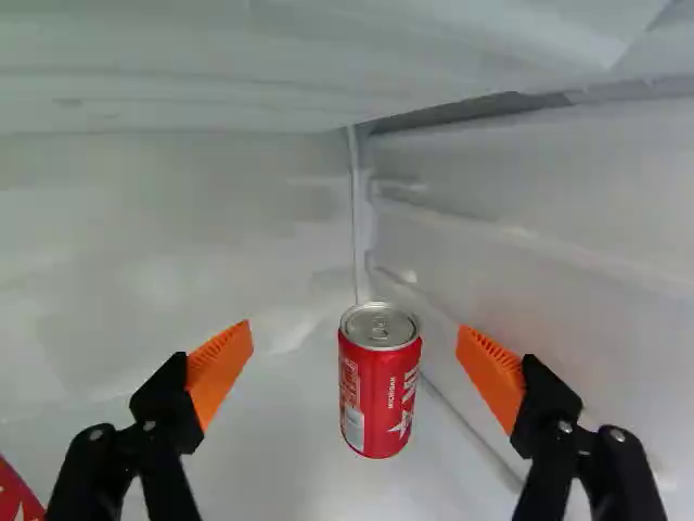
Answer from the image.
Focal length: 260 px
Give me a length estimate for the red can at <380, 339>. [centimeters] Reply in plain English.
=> The maximum extent of the red can at <380, 339> is roughly 11.1 centimeters.
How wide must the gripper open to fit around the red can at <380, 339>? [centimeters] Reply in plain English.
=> For the red can at <380, 339>, the width is 5.2 centimeters.
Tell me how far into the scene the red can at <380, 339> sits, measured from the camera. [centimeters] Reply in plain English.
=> The image puts the red can at <380, 339> at a depth of 16.3 centimeters.
